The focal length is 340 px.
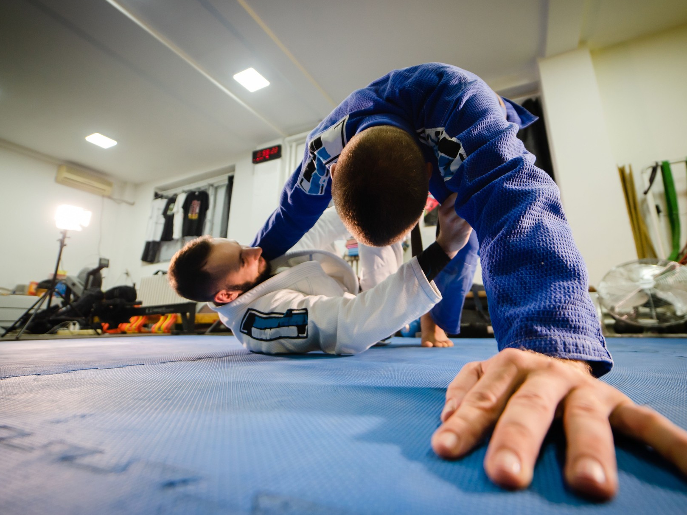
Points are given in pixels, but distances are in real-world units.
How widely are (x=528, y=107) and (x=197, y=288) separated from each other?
3379 mm

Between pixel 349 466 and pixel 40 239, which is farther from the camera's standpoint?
pixel 40 239

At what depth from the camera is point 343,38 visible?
299 cm

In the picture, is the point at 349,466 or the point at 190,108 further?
the point at 190,108

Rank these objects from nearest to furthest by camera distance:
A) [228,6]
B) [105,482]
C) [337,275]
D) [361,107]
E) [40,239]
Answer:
[105,482]
[361,107]
[337,275]
[228,6]
[40,239]

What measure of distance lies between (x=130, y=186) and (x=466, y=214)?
678 centimetres

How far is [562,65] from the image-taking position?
308 centimetres

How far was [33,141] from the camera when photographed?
451 centimetres

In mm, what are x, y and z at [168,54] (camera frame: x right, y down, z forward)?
(-1632, -1891, 3126)

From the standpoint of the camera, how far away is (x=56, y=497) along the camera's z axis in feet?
0.67

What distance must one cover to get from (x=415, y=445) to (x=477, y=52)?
3.67 metres

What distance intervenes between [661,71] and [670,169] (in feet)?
3.20

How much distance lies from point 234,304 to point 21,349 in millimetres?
1114

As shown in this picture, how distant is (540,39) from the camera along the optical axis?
2.98 m

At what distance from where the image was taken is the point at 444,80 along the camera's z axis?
0.77m

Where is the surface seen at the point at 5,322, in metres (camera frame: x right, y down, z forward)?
(-3.74, 0.72, 3.70)

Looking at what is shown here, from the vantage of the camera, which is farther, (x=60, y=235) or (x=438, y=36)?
(x=60, y=235)

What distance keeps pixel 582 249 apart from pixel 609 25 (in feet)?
6.48

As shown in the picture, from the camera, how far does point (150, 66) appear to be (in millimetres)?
3250

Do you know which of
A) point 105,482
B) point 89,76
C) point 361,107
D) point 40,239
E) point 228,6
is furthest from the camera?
point 40,239

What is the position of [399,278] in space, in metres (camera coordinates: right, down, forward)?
(0.15, 0.05, 0.92)

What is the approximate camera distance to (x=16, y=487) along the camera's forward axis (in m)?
0.22

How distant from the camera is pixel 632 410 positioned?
0.92ft
